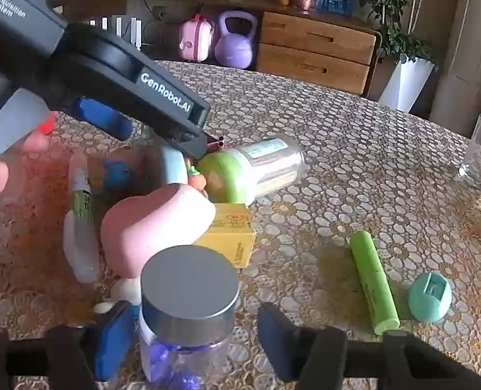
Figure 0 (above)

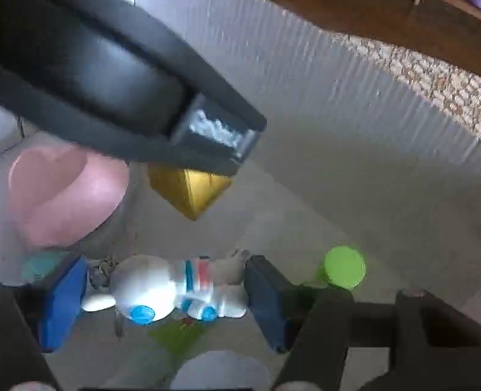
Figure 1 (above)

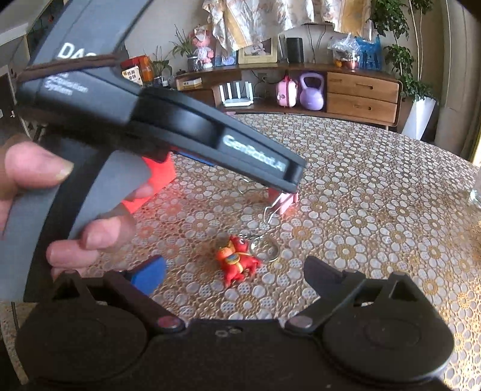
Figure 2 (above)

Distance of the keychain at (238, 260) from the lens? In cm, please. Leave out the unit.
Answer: 18.0
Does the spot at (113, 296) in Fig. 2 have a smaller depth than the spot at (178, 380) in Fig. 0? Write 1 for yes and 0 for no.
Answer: 1
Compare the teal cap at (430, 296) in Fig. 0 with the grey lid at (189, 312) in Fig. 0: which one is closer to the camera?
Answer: grey lid
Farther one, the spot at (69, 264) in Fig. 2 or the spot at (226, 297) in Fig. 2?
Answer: spot at (226, 297) in Fig. 2
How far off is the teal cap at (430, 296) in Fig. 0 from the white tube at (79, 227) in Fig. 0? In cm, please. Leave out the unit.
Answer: 22.4
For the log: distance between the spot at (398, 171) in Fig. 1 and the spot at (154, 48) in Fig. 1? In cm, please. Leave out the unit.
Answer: 17.5
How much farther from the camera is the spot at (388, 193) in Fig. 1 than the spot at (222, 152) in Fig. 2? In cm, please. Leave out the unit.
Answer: 13.4
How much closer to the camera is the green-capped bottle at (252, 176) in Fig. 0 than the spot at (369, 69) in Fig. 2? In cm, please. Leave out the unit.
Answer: 93.6
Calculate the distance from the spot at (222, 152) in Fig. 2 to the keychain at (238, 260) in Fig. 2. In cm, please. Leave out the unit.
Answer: 11.3
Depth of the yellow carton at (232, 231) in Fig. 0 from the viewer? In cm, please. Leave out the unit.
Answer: 21.5
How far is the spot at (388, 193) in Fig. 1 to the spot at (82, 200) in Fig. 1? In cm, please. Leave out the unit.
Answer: 15.3
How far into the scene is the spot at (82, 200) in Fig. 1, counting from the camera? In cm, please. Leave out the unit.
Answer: 20.8
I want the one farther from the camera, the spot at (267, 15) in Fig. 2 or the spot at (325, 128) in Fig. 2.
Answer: spot at (267, 15) in Fig. 2
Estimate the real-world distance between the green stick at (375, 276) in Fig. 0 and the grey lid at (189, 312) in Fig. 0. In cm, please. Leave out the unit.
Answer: 14.5
